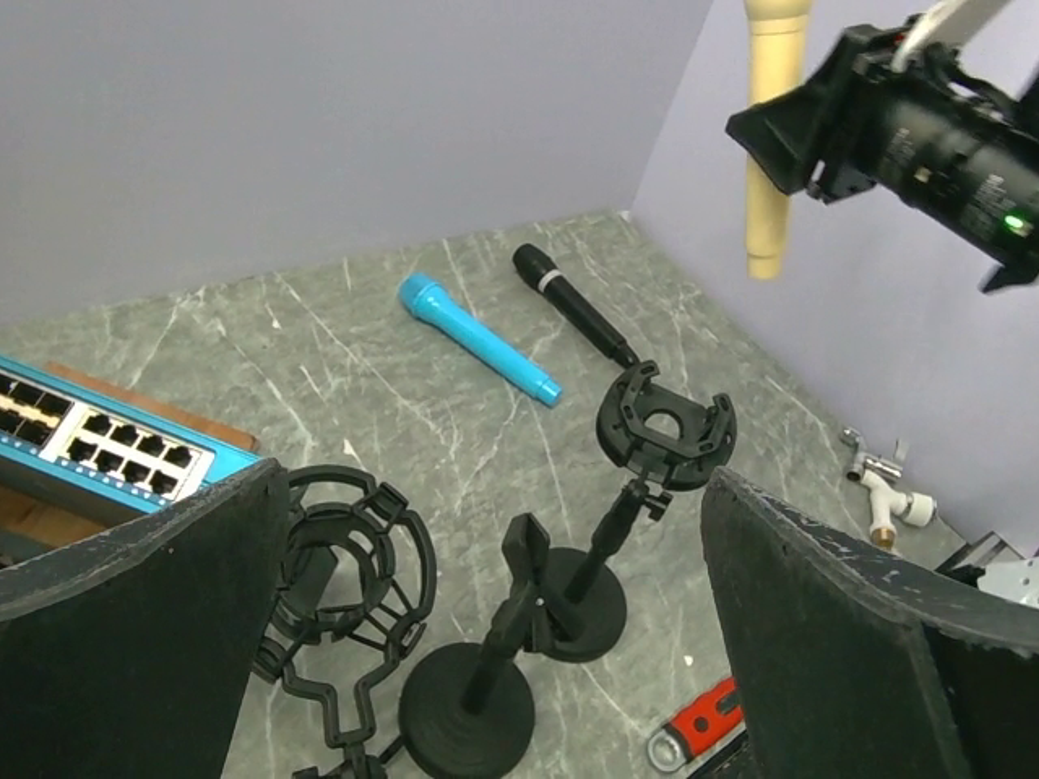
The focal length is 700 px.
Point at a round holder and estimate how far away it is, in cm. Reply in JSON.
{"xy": [466, 745], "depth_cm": 53.7}
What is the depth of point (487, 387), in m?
0.818
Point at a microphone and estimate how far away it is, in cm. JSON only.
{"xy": [427, 301], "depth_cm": 83.8}
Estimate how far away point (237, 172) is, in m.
0.747
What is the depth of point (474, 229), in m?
1.014
